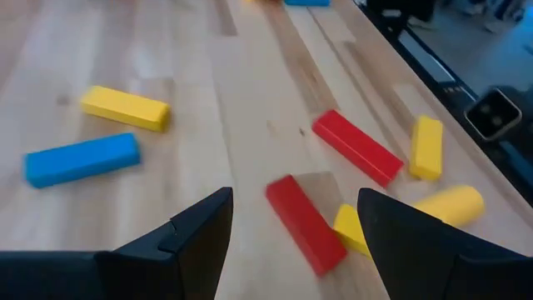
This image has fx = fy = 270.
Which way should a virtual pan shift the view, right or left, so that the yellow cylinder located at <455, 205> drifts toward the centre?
Right
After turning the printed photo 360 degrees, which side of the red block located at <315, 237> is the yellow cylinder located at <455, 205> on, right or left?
Right
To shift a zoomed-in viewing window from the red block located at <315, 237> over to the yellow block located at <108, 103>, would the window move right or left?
Left
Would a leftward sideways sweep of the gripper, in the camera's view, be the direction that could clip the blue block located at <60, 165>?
Yes
